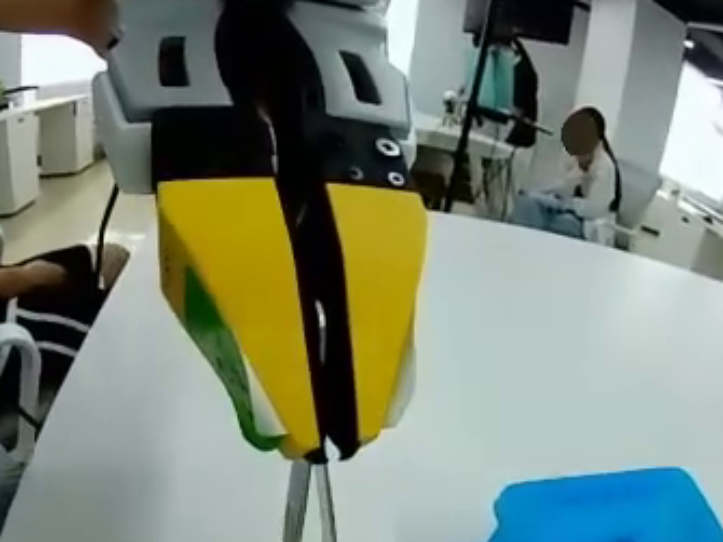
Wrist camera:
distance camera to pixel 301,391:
74 millimetres.
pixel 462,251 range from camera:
533 millimetres.
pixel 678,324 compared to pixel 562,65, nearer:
Pixel 678,324.
